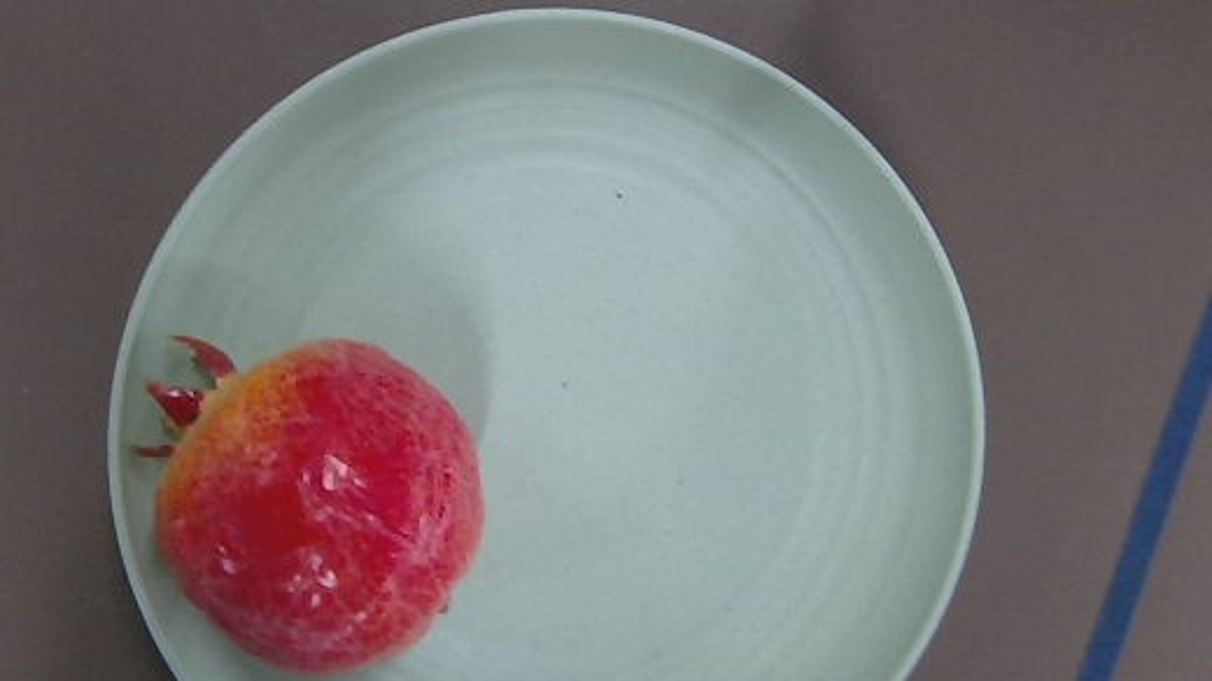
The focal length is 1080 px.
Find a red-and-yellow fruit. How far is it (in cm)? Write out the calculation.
Location: (318, 500)
Opposite edges: (306, 670), (315, 344)
Size in pixels = sqrt((315 - 306)^2 + (670 - 344)^2) = 326 px
Physical size ≈ 7.4 cm
Distance from the camera = focal length * physical size / size in pixels = 1080 * 7.4 / 326 = 24.5 cm
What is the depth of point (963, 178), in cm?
31.3
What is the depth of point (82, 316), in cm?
30.7
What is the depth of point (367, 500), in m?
0.238
